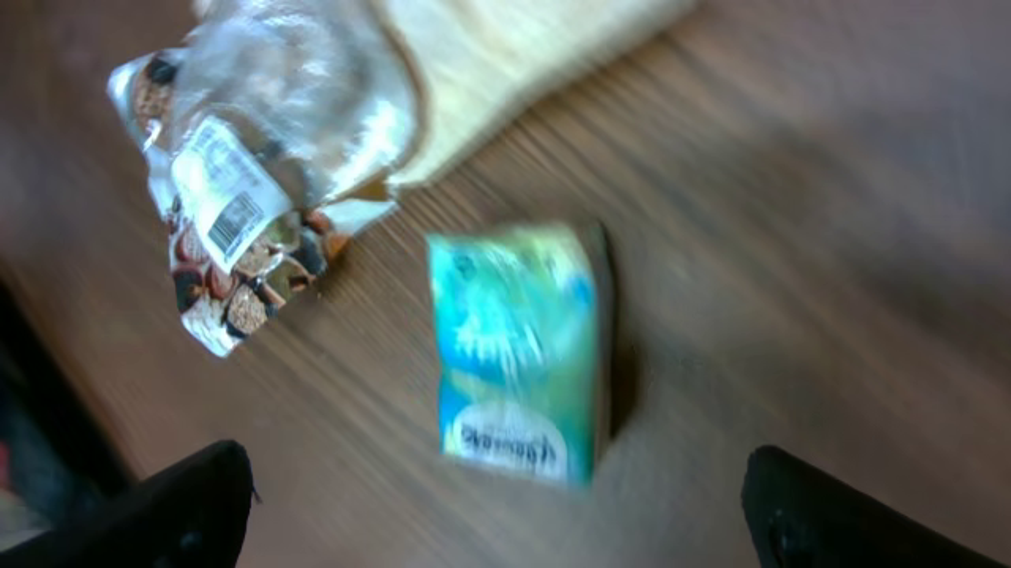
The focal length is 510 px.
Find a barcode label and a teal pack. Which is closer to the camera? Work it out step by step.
Barcode label: at (233, 196), depth ≈ 19.1 cm
Teal pack: at (517, 297), depth ≈ 14.1 cm
Depths: 14.1 < 19.1
Answer: teal pack
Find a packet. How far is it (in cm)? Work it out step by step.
Position in the image: (269, 112)
Endpoints: (188, 37), (335, 254)
Size in the image = √((335 − 188)² + (254 − 37)²) = 262 px
True size ≈ 9.6 cm
Depth = focal length × true size ÷ size in the image = 510 × 9.6 ÷ 262 = 18.7 cm
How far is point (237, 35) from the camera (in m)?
0.180
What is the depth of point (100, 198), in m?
0.295
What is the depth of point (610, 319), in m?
0.155
